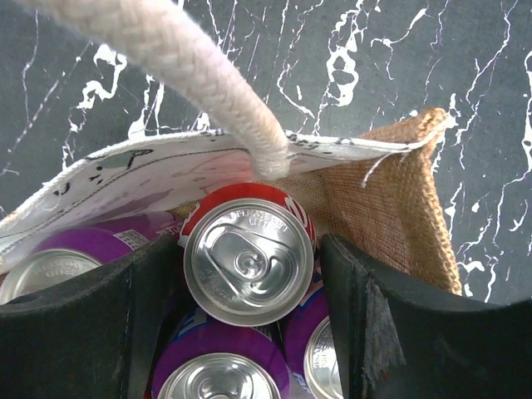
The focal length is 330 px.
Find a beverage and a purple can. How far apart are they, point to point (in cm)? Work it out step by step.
Beverage: pixel (248, 238), depth ~ 12.7 cm
Purple can: pixel (214, 359), depth ~ 13.7 cm
Gap across the image ~ 5.4 cm
Depth gap = 13.7 - 12.7 = 1.0 cm
Total distance = sqrt(gap across the image**2 + depth gap**2) = sqrt(5.4**2 + 1.0**2) = 5.5 cm
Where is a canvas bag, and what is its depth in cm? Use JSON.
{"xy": [364, 187], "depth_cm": 15.2}
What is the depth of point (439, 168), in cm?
25.6
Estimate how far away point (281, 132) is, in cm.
8.4
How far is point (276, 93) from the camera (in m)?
0.244
